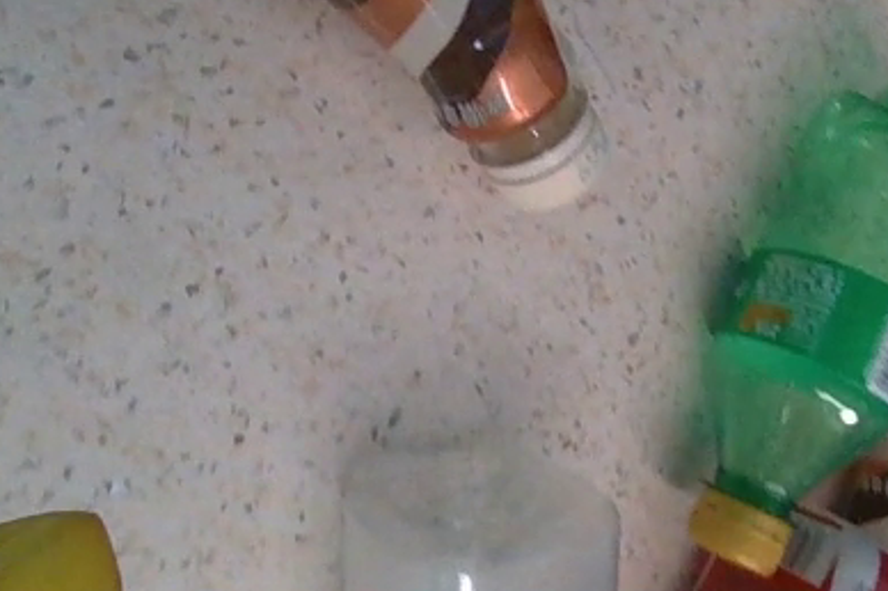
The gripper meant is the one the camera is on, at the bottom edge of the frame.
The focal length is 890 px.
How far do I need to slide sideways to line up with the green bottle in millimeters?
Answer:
Right 78 mm
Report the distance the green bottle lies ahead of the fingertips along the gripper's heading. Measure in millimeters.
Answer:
155 mm
